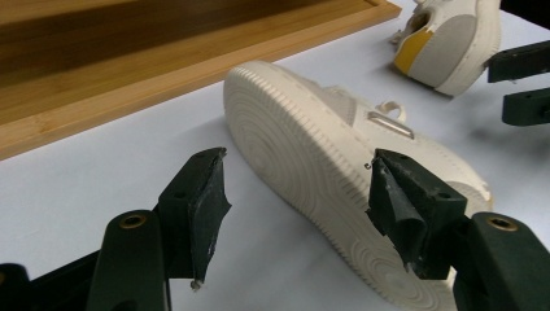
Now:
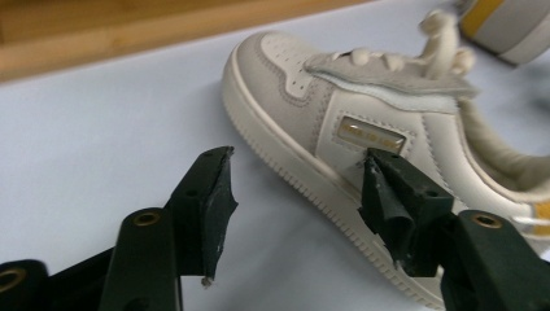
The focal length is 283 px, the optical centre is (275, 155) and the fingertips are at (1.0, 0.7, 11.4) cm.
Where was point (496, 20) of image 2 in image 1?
[422, 61]
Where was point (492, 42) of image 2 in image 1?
[424, 78]
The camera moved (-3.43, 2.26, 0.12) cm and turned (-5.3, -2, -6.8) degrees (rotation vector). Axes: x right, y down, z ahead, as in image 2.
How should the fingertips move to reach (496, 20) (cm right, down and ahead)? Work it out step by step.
In image 1: (422, 61)
Lens distortion: small
With the camera's turn undone = (422, 61) rotated by (5.3, 2, 6.8) degrees = (452, 49)
Parallax in x = 452 − 496 = -44 px
Pixels from centre = 452 − 275 = 177 px
Depth = (focal length × move right − pixels from centre × move ahead) ÷ parallax = (283 × (-3.43) − 177 × 0.12) ÷ (-44) = (-970.69 − 21.24) ÷ (-44) = -991.93 ÷ (-44) = 22.5 cm
Right of the camera ≈ 17.8 cm
Down from the camera ≈ -10.9 cm
From the fingertips = (right, down, depth) − fingertips = (17.8, -10.9, 22.5) − (1.0, 0.7, 11.4) = (16.8, -11.6, 11.1) cm
Between the fingers? no
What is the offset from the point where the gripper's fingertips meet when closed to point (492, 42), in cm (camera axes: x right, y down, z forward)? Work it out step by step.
In image 1: (424, 78)
Lens distortion: small
With the camera's turn undone = (424, 78) rotated by (5.3, 2, 6.8) degrees = (451, 67)
Parallax in x = 451 − 492 = -41 px
Pixels from centre = 451 − 275 = 176 px
Depth = (focal length × move right − pixels from centre × move ahead) ÷ parallax = (283 × (-3.43) − 176 × 0.12) ÷ (-41) = (-970.69 − 21.12) ÷ (-41) = -991.81 ÷ (-41) = 24.2 cm
Right of the camera ≈ 18.8 cm
Down from the camera ≈ -9.9 cm
From the fingertips = (right, down, depth) − fingertips = (18.8, -9.9, 24.2) − (1.0, 0.7, 11.4) = (17.8, -10.6, 12.8) cm
Between the fingers? no
